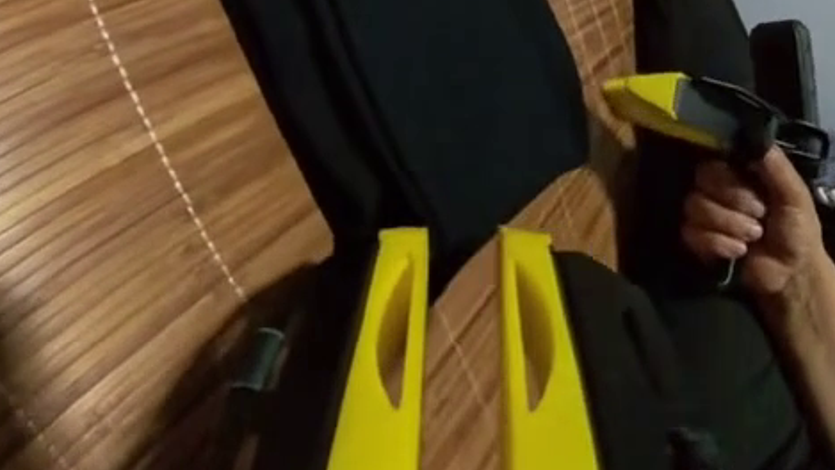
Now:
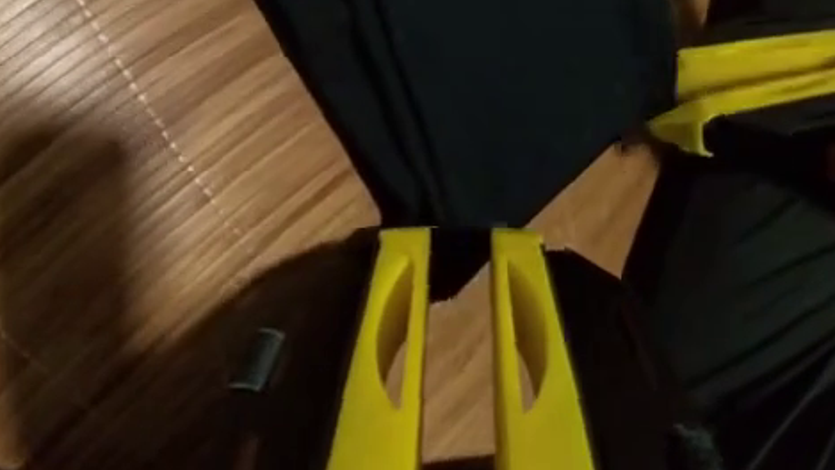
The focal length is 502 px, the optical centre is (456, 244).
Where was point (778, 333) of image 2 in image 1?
[743, 449]
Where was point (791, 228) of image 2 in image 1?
[736, 361]
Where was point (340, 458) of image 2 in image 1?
on the gripper
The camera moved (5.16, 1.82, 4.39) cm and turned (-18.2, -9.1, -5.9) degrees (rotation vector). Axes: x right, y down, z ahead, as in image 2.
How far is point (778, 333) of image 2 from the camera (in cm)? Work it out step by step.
Match in image 1: (743, 449)
Lens distortion: too large to triangulate
Depth ≈ 29.3 cm
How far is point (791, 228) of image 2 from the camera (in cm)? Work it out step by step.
Match in image 1: (736, 361)
Lens distortion: too large to triangulate
Depth ≈ 29.1 cm
